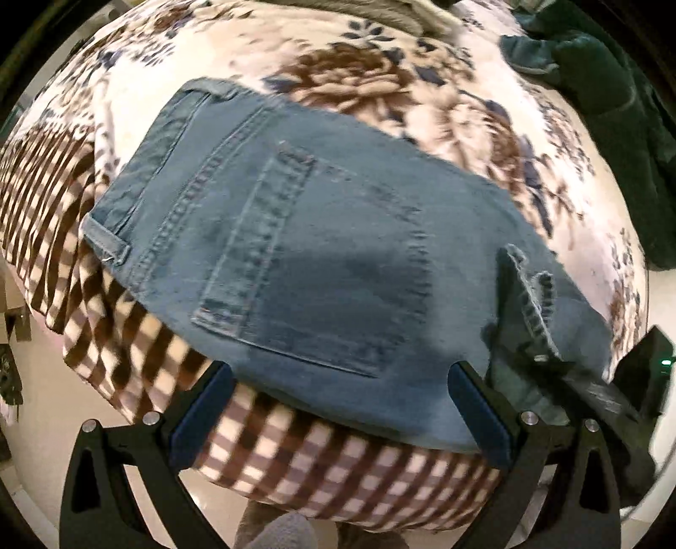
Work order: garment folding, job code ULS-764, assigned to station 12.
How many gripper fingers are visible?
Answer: Two gripper fingers are visible.
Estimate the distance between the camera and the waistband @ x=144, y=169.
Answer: About 15.1 centimeters.
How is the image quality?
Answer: Slightly soft, with dark corners.
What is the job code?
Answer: The job code is ULS-764.
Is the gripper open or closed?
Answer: The gripper is open.
